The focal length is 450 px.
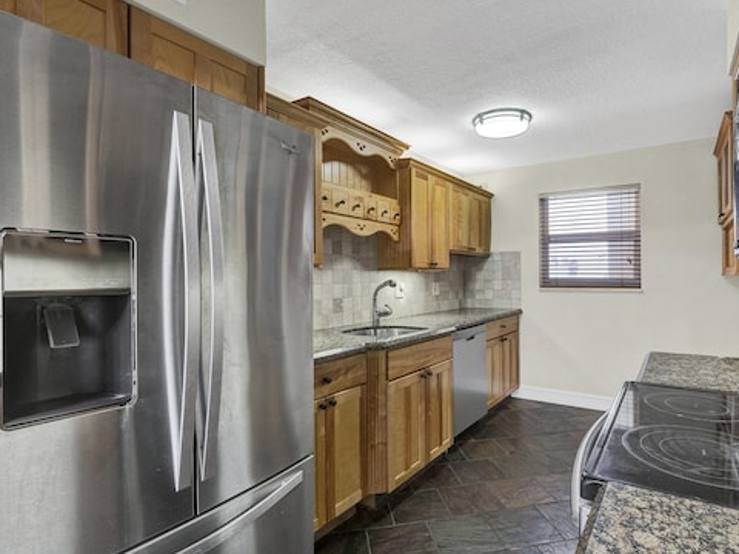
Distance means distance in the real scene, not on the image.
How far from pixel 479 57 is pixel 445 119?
875 mm

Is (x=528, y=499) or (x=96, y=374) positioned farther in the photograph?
(x=528, y=499)

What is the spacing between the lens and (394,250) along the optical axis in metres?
3.42

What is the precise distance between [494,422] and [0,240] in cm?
357

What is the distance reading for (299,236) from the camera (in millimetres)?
1583

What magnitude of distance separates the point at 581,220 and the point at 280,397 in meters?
3.58

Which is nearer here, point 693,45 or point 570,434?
point 693,45

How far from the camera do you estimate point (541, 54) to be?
221 centimetres

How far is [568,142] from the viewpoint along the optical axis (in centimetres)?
362

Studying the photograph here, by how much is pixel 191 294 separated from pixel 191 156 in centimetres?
36

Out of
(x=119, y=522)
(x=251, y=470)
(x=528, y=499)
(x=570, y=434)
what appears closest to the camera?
(x=119, y=522)

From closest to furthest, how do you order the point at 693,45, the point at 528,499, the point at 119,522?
the point at 119,522, the point at 693,45, the point at 528,499

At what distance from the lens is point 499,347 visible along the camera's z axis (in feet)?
12.8

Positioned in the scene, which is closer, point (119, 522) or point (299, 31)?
point (119, 522)

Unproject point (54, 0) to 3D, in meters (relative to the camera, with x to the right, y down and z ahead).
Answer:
(-0.84, -0.74, 1.30)

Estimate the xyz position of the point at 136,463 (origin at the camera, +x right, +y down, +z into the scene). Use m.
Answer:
(-0.55, 0.45, 1.12)

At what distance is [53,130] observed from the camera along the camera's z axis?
3.25ft

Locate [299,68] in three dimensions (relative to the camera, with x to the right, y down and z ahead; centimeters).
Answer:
(-36, -111, 245)

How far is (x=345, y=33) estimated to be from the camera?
2.09 m

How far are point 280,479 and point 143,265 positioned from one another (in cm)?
83

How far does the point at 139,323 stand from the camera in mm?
1130

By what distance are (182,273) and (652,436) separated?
1.25 m

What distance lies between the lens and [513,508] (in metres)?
2.36
